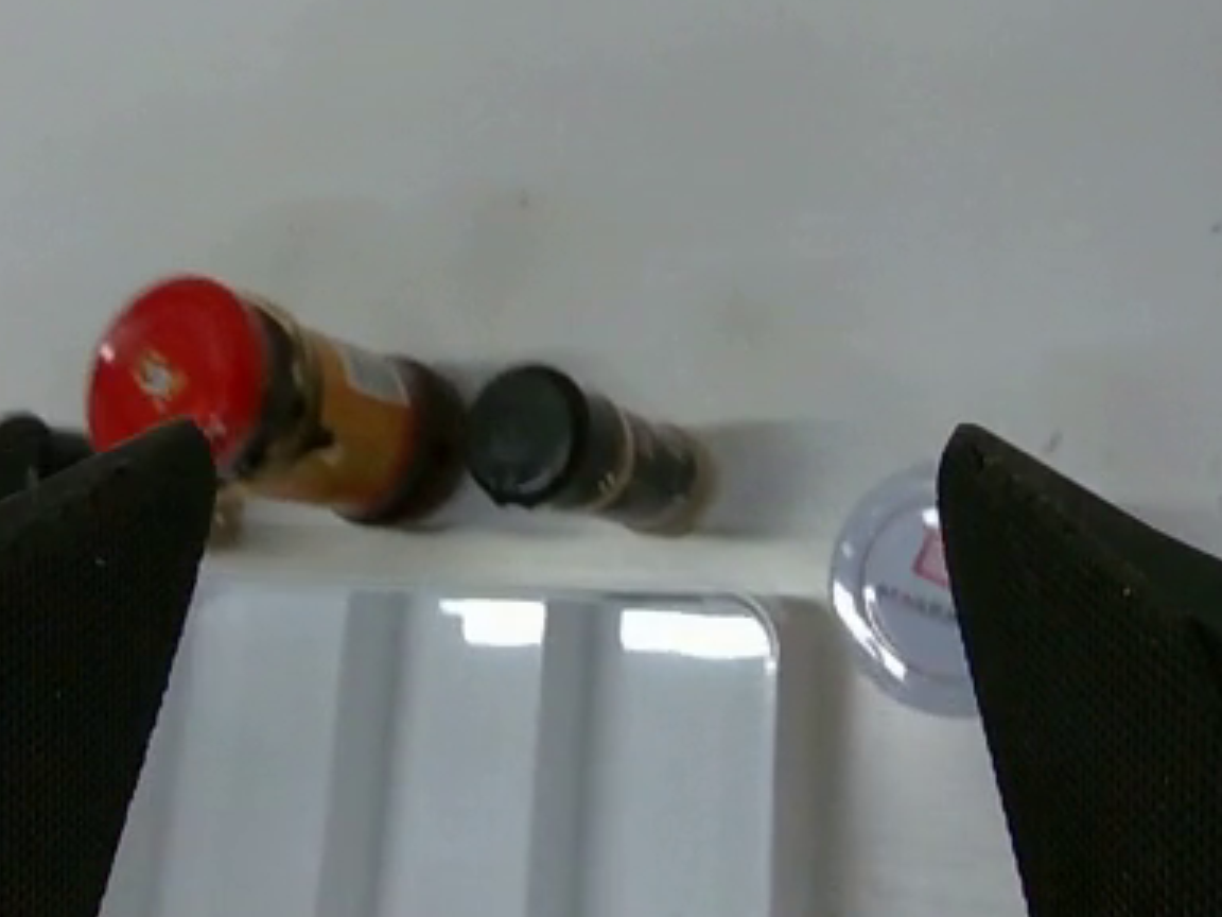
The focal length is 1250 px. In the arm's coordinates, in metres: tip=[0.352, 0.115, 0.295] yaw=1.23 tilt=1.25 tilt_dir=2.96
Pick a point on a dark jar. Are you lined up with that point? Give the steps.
Dark jar: at (552, 444)
Where the gripper would land, going straight down: (1000, 627)
Error right in the picture ~ -0.099 m
Error up in the picture ~ 0.046 m
Picture right, in the arm's axes = (cos(yaw), sin(yaw)) = (cos(1.23), sin(1.23)) = (0.334, 0.942)
Picture up, in the arm's axes = (-sin(yaw), cos(yaw)) = (-0.942, 0.334)
Move = error right * picture right + error up * picture up = -0.099 * (0.334, 0.942) + 0.046 * (-0.942, 0.334) = (-0.076, -0.078) m
New position = tip + move = (0.352, 0.115) + (-0.076, -0.078) = (0.276, 0.037) m
Length of the move = sqrt((-0.076)**2 + (-0.078)**2) = 0.109 m
Lined up (within 0.02 m)? 0.109 >= 0.02, so no
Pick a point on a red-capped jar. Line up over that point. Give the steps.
Red-capped jar: at (313, 418)
Where the gripper would land, going straight down: (1000, 627)
Error right in the picture ~ -0.187 m
Error up in the picture ~ 0.062 m
Picture right, in the arm's axes = (cos(yaw), sin(yaw)) = (cos(1.23), sin(1.23)) = (0.334, 0.942)
Picture up, in the arm's axes = (-sin(yaw), cos(yaw)) = (-0.942, 0.334)
Move = error right * picture right + error up * picture up = -0.187 * (0.334, 0.942) + 0.062 * (-0.942, 0.334) = (-0.121, -0.155) m
New position = tip + move = (0.352, 0.115) + (-0.121, -0.155) = (0.231, -0.040) m
Length of the move = sqrt((-0.121)**2 + (-0.155)**2) = 0.197 m
Lined up before moving (within 0.02 m)? 0.197 >= 0.02, so no
